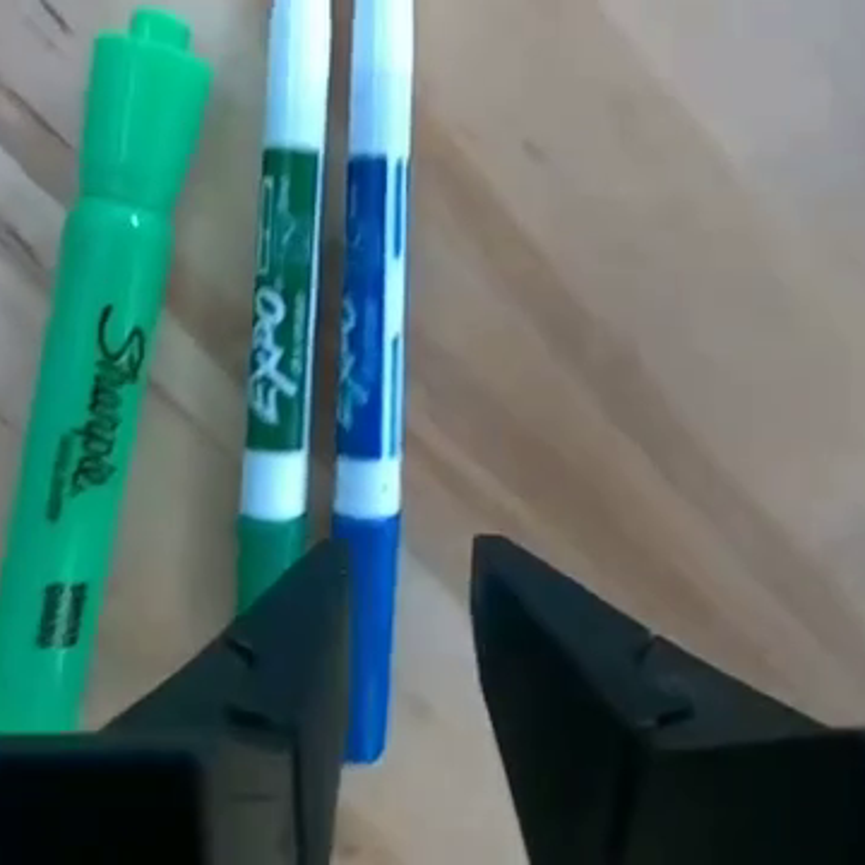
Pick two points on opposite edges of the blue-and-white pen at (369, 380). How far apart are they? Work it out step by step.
Real span ~ 1.1 cm
Opposite edges: (340, 380), (405, 382)
Span in pixels = sqrt((405 - 340)**2 + (382 - 380)**2) = 65 px
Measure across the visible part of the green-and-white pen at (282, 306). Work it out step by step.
Real span ~ 1.0 cm
Opposite edges: (253, 306), (315, 308)
Span in pixels = sqrt((315 - 253)**2 + (308 - 306)**2) = 62 px
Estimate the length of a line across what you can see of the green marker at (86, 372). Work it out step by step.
Real span ~ 1.7 cm
Opposite edges: (39, 364), (148, 384)
Span in pixels = sqrt((148 - 39)**2 + (384 - 364)**2) = 111 px
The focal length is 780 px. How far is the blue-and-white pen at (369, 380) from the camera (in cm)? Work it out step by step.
Distance from the camera = focal length * real span / span in pixels = 780 * 1.1 / 65 = 13.2 cm
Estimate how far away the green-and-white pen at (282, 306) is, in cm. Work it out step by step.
Distance from the camera = focal length * real span / span in pixels = 780 * 1.0 / 62 = 12.6 cm
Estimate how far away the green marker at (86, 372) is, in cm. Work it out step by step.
Distance from the camera = focal length * real span / span in pixels = 780 * 1.7 / 111 = 11.9 cm
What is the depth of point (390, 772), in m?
0.149
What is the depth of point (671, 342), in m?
0.137
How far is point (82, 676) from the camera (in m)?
0.133
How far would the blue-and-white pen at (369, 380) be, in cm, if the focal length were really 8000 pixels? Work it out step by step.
Distance from the camera = focal length * real span / span in pixels = 8000 * 1.1 / 65 = 135.4 cm
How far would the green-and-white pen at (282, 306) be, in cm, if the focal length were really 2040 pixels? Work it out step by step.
Distance from the camera = focal length * real span / span in pixels = 2040 * 1.0 / 62 = 32.9 cm
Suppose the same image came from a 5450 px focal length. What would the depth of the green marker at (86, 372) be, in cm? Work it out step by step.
Distance from the camera = focal length * real span / span in pixels = 5450 * 1.7 / 111 = 83.5 cm
